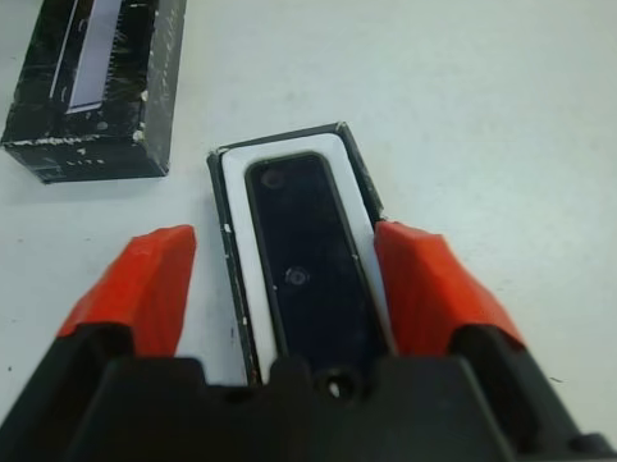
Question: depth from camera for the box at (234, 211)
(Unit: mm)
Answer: 120 mm

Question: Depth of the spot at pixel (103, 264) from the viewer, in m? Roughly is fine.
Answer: 0.14 m

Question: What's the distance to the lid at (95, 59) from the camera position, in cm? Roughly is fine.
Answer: 14 cm

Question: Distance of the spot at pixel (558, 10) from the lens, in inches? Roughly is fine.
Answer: 7 in

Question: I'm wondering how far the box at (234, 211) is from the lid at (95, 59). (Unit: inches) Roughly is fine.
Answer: 3 in

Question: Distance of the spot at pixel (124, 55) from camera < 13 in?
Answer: yes

